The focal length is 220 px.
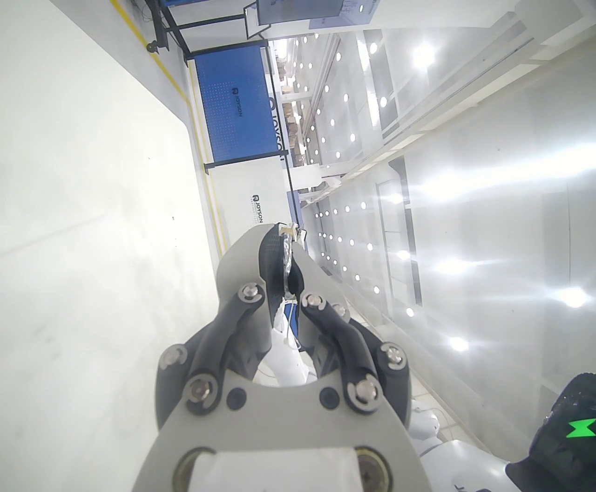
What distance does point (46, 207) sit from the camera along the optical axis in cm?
20.5

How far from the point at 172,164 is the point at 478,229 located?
4495mm

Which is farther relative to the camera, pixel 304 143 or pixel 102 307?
pixel 304 143

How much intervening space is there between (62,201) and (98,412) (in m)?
0.23

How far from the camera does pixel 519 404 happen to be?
116.40 inches

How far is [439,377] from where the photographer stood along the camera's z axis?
4.56 meters

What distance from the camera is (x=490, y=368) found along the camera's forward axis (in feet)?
11.37

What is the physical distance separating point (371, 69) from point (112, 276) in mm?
6325

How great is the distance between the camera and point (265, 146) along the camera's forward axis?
309.7cm

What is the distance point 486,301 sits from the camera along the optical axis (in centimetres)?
349.1

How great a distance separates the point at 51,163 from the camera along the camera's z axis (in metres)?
0.22

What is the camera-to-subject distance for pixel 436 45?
11.095 feet

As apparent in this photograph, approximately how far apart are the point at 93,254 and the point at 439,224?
5.12 meters

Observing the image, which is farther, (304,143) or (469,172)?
(304,143)

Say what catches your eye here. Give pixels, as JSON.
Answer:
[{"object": "lock", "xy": [289, 228]}]

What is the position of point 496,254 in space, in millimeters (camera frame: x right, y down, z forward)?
(3171, 141, 3268)

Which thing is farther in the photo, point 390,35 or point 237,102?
point 390,35

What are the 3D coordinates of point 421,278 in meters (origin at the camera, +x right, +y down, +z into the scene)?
(2.931, 0.742, 4.900)
